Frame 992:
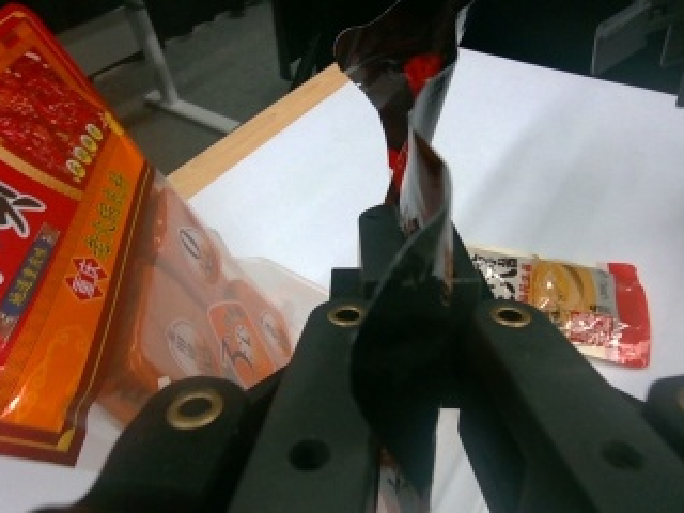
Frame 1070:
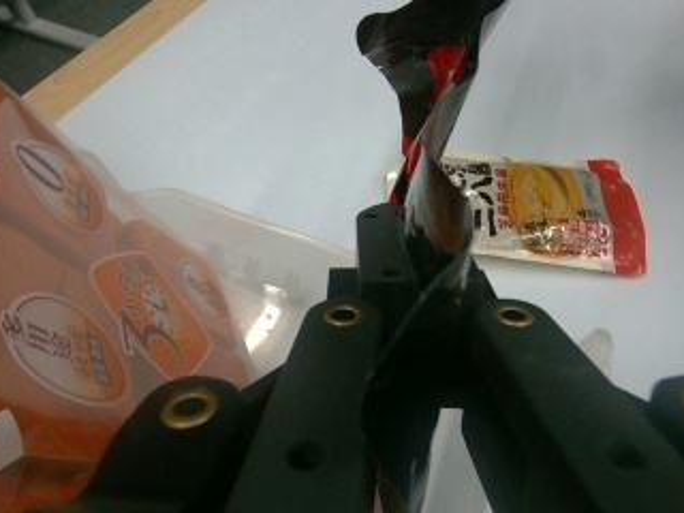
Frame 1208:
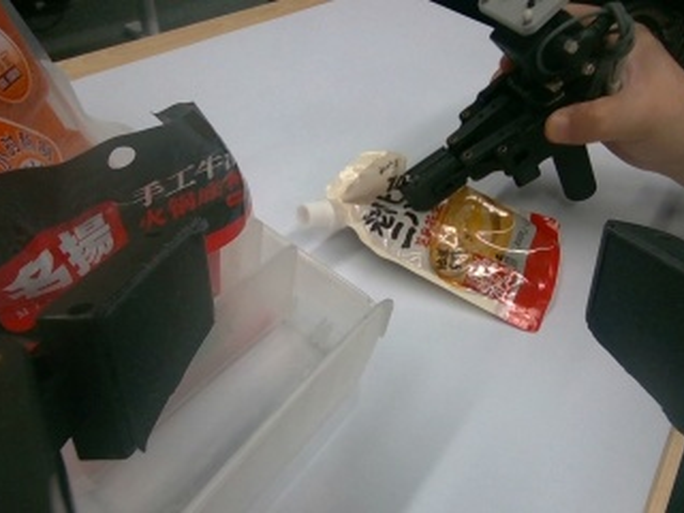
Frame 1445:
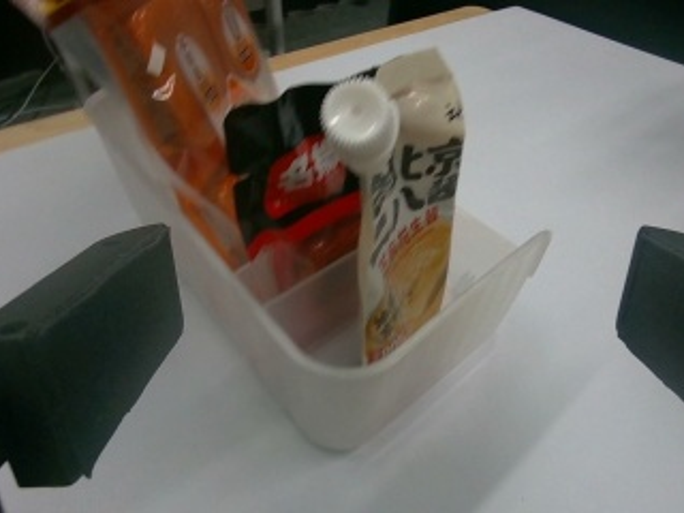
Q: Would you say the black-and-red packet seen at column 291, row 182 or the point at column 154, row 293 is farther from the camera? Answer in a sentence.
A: I think the black-and-red packet seen at column 291, row 182.
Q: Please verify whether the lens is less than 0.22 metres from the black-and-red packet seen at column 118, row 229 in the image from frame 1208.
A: yes
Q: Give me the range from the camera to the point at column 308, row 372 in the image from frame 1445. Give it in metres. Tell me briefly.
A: Looks like 0.153 metres.
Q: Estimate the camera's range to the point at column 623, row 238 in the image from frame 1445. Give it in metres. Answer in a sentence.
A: I'd estimate 0.324 metres.
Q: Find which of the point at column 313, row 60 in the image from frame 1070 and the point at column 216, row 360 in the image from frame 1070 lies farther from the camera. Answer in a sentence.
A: The point at column 313, row 60 in the image from frame 1070 is the more distant one.
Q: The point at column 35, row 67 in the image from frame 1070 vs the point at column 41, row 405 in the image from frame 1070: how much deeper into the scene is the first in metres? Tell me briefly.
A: 1.390 metres behind.
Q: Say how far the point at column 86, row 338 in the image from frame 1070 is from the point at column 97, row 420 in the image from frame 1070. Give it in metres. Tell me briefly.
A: Best guess: 0.024 metres.
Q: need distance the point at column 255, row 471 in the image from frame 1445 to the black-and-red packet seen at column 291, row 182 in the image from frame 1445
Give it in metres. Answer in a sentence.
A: It's about 0.133 metres.
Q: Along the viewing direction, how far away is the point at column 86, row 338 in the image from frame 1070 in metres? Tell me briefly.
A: Estimated at 0.128 metres.
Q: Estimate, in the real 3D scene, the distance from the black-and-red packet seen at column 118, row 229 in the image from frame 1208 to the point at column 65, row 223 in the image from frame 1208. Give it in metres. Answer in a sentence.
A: That's roughly 0.019 metres.
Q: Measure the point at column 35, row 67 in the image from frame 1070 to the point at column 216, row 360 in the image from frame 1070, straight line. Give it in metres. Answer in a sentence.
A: I get 1.705 metres.
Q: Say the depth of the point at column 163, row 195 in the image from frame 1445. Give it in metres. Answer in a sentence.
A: I'd say 0.205 metres.
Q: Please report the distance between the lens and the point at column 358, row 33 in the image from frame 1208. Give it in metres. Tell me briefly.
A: 0.534 metres, roughly.
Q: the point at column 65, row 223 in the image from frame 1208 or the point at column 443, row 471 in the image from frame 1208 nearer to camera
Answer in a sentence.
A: Pretty sure it's the point at column 65, row 223 in the image from frame 1208.
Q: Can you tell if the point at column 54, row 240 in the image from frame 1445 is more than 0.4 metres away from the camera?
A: no
